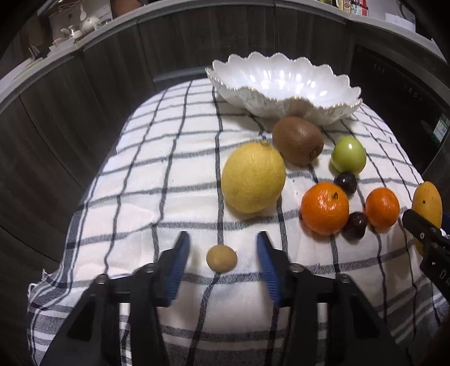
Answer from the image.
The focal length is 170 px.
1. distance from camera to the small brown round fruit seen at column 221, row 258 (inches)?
4.7
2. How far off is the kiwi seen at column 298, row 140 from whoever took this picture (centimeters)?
16.3
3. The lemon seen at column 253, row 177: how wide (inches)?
2.0
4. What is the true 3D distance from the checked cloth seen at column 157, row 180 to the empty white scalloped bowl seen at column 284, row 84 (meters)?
0.347
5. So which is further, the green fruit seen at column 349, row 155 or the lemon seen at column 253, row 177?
green fruit
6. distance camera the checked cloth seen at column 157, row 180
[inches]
7.6
